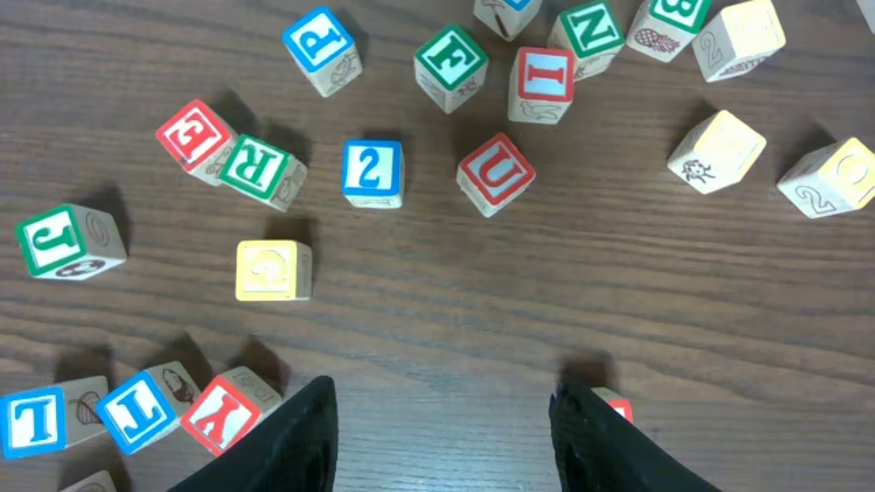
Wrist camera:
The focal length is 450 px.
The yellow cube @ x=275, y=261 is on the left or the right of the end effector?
left
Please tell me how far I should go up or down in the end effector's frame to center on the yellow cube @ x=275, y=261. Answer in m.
0.033 down
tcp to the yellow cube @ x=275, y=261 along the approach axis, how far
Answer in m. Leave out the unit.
0.126
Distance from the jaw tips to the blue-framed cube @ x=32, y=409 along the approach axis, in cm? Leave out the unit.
8.6
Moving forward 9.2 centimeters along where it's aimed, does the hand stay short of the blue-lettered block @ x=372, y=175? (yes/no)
Yes
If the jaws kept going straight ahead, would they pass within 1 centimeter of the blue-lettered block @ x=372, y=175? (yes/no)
No
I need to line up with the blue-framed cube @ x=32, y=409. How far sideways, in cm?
19.7 to the left
